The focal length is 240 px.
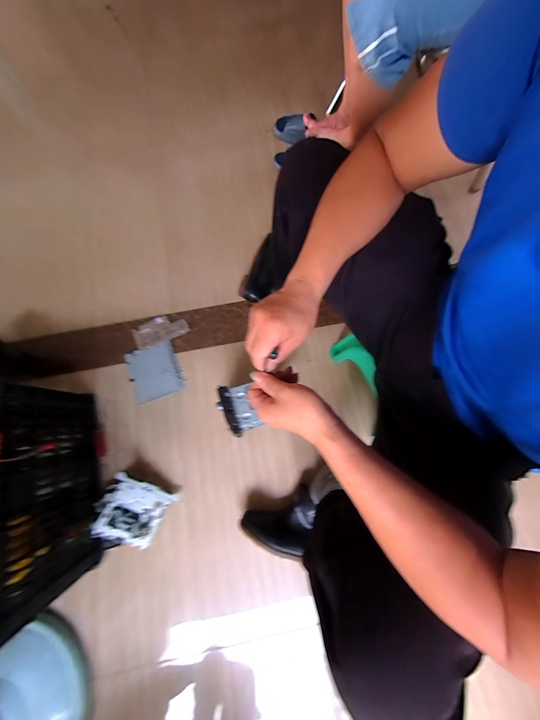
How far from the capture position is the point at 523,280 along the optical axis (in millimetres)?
190

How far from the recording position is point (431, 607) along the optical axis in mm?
221

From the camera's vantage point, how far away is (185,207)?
1559 millimetres

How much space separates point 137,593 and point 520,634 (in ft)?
2.755

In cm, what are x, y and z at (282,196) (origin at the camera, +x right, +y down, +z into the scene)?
(2.3, -29.4, 42.3)

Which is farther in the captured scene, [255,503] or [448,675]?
[255,503]

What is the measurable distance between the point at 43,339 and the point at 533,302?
3.921 feet

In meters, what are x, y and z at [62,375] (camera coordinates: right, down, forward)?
(-0.681, 0.052, 0.770)

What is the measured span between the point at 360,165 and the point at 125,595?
1.092 meters

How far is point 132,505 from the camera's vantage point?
653mm

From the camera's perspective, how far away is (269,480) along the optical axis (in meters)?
0.706

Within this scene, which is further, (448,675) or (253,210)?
(253,210)

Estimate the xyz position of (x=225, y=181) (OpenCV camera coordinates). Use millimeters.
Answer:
(-291, -1162, 1533)

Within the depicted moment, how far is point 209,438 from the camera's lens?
2.507 ft

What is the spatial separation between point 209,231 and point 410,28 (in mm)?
1429

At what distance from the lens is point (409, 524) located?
229 mm

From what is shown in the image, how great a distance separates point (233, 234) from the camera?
185.7cm

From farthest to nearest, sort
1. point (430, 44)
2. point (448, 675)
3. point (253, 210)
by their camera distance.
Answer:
point (253, 210), point (430, 44), point (448, 675)

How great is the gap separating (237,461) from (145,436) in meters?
0.298

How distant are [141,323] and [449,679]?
0.963 meters

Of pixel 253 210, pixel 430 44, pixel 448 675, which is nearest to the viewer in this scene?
pixel 448 675

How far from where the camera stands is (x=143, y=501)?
0.650 meters

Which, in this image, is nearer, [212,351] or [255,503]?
[255,503]
